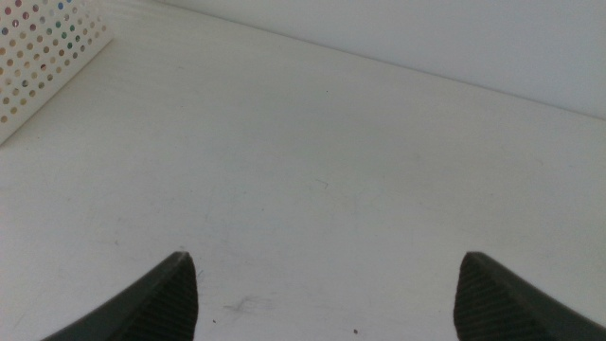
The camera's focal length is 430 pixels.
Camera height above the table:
38.9 centimeters.
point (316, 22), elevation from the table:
3.0 centimeters.
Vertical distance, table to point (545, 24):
10.9 centimeters.
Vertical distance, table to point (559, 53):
8.2 centimeters.
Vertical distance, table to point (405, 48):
3.1 centimeters.
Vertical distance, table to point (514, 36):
8.7 centimeters.
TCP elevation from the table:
27.5 centimeters.
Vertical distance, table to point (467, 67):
2.9 centimeters.
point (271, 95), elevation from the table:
0.0 centimeters.
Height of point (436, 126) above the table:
0.0 centimeters.
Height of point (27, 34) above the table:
8.9 centimeters.
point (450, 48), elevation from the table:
4.9 centimeters.
